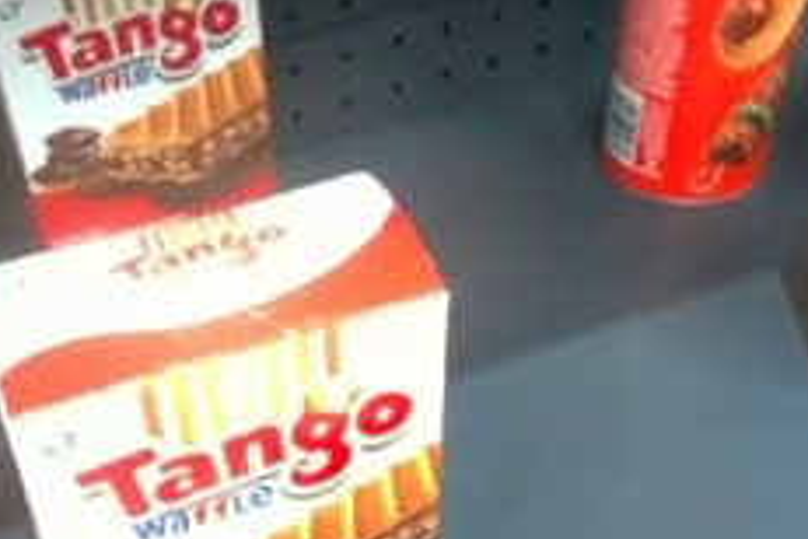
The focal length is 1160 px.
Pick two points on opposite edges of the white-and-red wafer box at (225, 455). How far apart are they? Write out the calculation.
Real size ≈ 9.8 cm
Edges: (32, 505), (443, 401)
Apparent size = √((443 - 32)² + (505 - 401)²) = 424 px
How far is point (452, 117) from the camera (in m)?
0.539
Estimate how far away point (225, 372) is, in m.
0.241
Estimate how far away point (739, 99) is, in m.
0.446
